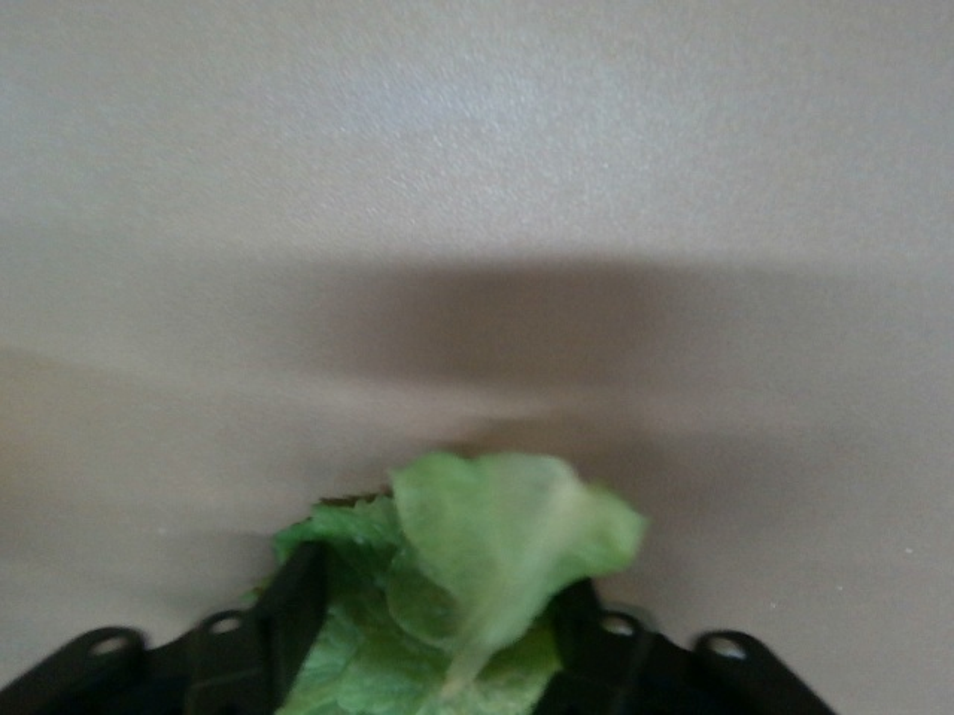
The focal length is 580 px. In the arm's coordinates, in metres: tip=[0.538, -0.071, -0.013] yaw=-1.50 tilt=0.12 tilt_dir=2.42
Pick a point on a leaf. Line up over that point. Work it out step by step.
Leaf: pixel (480, 563)
Going straight down, the gripper lands at: (442, 569)
Error right in the picture ≈ 0.014 m
Error up in the picture ≈ 0.025 m
Picture right, in the arm's axes = (cos(yaw), sin(yaw)) = (cos(-1.50), sin(-1.50)) = (0.071, -0.997)
Picture up, in the arm's axes = (-sin(yaw), cos(yaw)) = (0.997, 0.071)
Move = error right × picture right + error up × picture up = 0.014 × (0.071, -0.997) + 0.025 × (0.997, 0.071) = (0.026, -0.012) m
New position = tip + move = (0.538, -0.071) + (0.026, -0.012) = (0.564, -0.083) m
Length of the move = √(0.026² + (-0.012)²) = 0.029 m
Already lined up (within 0.02 m)? 0.029 ≥ 0.02, so no
